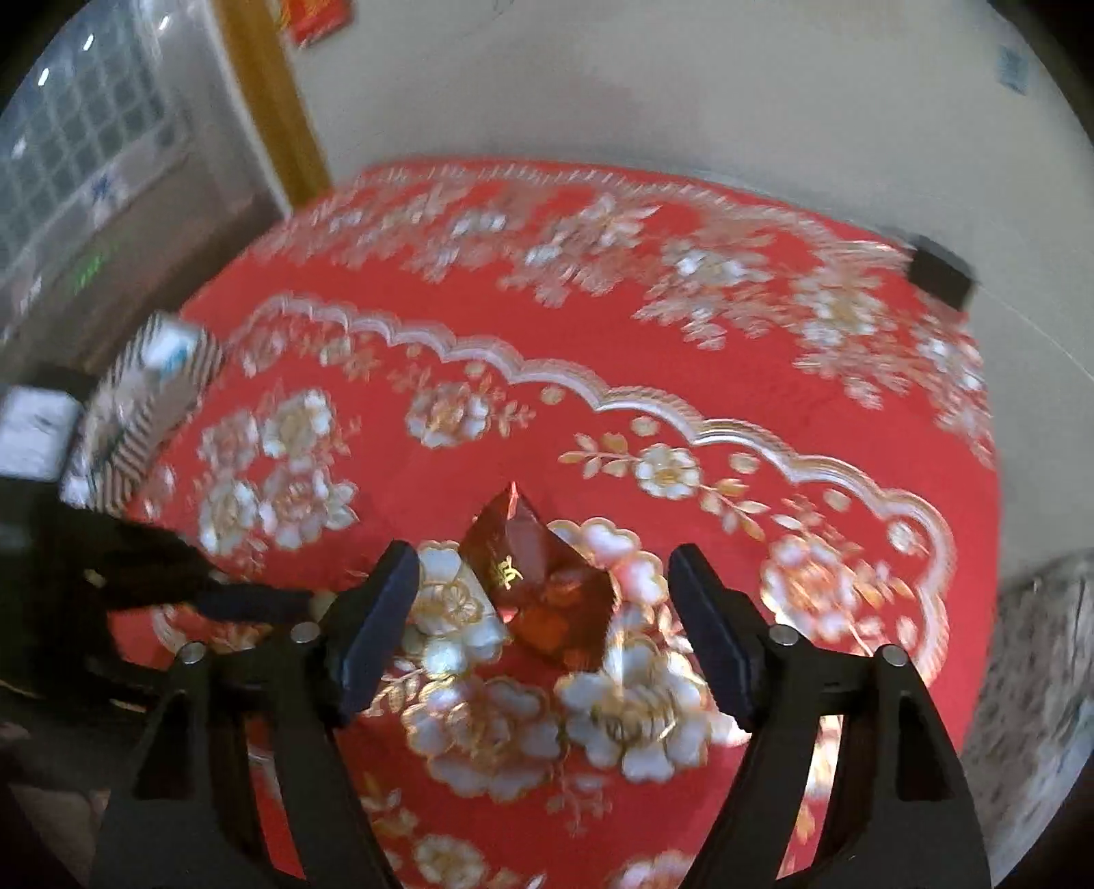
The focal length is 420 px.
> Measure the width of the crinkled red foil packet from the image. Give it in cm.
3.6 centimetres
